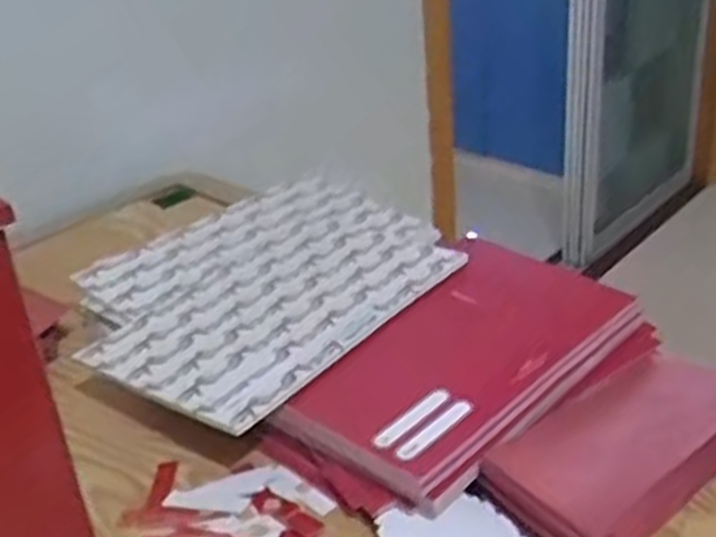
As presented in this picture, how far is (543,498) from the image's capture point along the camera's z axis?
0.535 m

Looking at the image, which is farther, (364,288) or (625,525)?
(364,288)

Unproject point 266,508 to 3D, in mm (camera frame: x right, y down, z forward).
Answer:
(-56, 152, 604)

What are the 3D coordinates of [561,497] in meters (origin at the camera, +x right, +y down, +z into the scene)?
(0.119, 0.134, 0.533)

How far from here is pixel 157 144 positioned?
4.458 feet

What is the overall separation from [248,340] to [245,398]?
0.071m

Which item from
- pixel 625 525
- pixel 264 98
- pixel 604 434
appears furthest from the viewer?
pixel 264 98

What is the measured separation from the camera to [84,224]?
990mm

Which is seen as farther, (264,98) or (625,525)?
(264,98)

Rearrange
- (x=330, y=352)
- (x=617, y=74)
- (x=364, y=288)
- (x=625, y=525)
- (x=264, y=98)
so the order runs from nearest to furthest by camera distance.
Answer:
(x=625, y=525), (x=330, y=352), (x=364, y=288), (x=264, y=98), (x=617, y=74)

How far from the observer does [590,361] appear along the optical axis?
0.644 meters

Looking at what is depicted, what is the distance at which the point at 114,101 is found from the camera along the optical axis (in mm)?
1349

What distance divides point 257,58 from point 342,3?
0.452ft

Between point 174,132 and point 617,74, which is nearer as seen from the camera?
point 174,132

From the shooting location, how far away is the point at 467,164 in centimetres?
247.2

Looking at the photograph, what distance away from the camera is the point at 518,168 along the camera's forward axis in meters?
2.430

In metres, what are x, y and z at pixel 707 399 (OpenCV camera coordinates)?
(0.232, 0.088, 0.596)

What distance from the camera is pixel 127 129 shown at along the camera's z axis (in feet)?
4.464

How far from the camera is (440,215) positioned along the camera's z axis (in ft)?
4.622

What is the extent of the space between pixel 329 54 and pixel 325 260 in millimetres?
601

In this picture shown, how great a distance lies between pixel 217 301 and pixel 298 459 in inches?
5.87

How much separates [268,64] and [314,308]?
2.218 feet

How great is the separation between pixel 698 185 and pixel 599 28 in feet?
2.291
